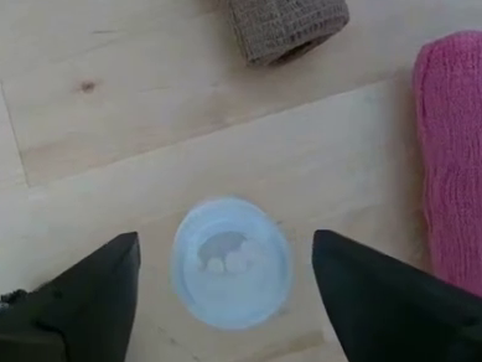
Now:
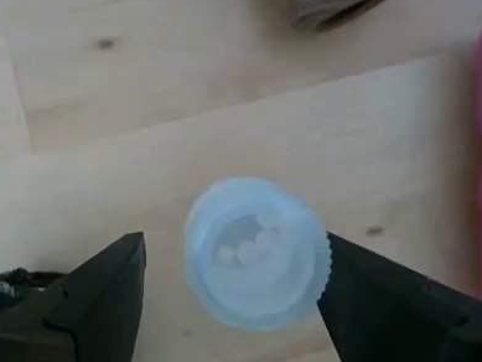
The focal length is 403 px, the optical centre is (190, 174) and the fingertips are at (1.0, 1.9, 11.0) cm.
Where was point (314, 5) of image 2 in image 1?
[260, 50]
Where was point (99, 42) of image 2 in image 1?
[82, 85]
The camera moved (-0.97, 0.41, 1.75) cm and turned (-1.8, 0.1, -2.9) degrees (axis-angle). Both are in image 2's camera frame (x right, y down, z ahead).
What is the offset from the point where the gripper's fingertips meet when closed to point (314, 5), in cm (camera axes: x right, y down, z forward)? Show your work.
Same point in image 1: (260, 50)
Lens distortion: small
Corrected for the turn = (260, 50) rotated by (1.8, -0.1, 2.9) degrees = (267, 40)
Shift in x = 267 - 314 = -47 px
Pixels from centre = 267 - 190 = 77 px
Depth = (focal length × move right - pixels from centre × move ahead) / shift = (403 × (-0.97) - 77 × 1.75) / (-47) = (-390.91 - 134.75) / (-47) = -525.66 / (-47) = 11.2 cm
Right of the camera = (x - centre x) × depth / focal length = (314 - 190) × 11.2 / 403 = 3.4 cm
Down from the camera = (y - centre y) × depth / focal length = (5 - 174) × 11.2 / 403 = -4.7 cm
From the fingertips = (right, down, depth) - fingertips = (3.4, -4.7, 11.2) - (1.0, 1.9, 11.0) = (2.4, -6.6, 0.2) cm
Would closing now pinch that exact spot? no
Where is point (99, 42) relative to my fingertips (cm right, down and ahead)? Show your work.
Same point in image 1: (82, 85)
Lens distortion: small
Corrected for the turn = (82, 85) rotated by (1.8, -0.1, 2.9) degrees = (85, 66)
Shift in y = 66 - 42 = 24 px
Pixels from centre = 66 - 174 = -108 px
Depth = (focal length × move down - pixels from centre × move ahead) / shift = (403 × 0.41 - (-108) × 1.75) / 24 = (165.23 - (-189)) / 24 = 354.23 / 24 = 14.8 cm
Right of the camera = (x - centre x) × depth / focal length = (99 - 190) × 14.8 / 403 = -3.3 cm
Down from the camera = (y - centre y) × depth / focal length = (42 - 174) × 14.8 / 403 = -4.8 cm
From the fingertips = (right, down, depth) - fingertips = (-3.3, -4.8, 14.8) - (1.0, 1.9, 11.0) = (-4.3, -6.7, 3.8) cm
Would closing now pinch that exact spot? no
